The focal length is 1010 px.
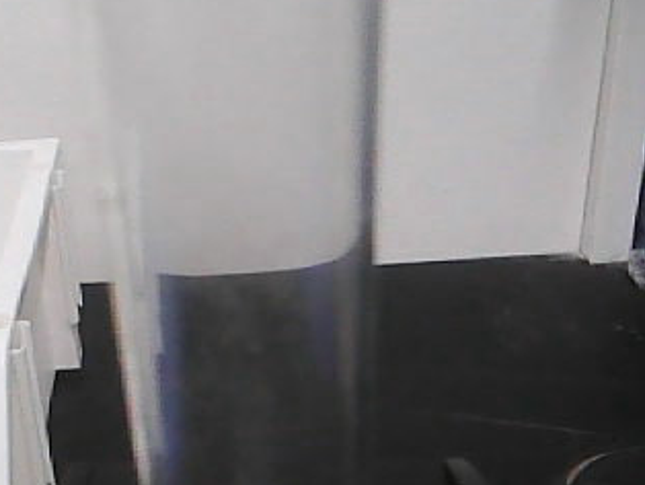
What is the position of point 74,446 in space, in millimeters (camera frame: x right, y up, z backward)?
(-111, -92, -449)

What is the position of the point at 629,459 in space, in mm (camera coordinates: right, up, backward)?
(133, -94, -445)

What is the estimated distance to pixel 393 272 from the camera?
23.49 inches

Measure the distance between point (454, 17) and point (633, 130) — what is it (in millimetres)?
120

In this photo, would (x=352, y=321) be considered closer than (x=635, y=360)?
Yes

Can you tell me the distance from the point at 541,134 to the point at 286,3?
521 millimetres

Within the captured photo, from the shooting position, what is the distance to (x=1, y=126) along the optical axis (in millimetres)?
542

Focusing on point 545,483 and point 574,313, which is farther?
point 574,313

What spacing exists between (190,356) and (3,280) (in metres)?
0.292

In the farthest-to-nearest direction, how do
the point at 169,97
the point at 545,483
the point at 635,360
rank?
the point at 635,360 > the point at 545,483 > the point at 169,97

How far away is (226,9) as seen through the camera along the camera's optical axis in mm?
78

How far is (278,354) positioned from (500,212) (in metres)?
0.528

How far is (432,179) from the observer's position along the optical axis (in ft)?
1.926

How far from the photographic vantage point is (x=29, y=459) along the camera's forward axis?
0.353 metres

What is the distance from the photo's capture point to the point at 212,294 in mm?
84

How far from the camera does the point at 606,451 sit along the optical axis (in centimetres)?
44.9

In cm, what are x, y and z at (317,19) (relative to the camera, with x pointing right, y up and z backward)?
(0.0, 1.8, -8.0)

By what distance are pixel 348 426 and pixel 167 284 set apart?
0.021m

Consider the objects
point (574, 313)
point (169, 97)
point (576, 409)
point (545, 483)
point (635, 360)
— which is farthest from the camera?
point (574, 313)

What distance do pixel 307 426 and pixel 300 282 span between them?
1.3cm

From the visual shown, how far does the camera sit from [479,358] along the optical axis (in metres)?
0.515

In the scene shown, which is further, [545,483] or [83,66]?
[83,66]

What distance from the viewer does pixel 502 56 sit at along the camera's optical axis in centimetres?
55.9
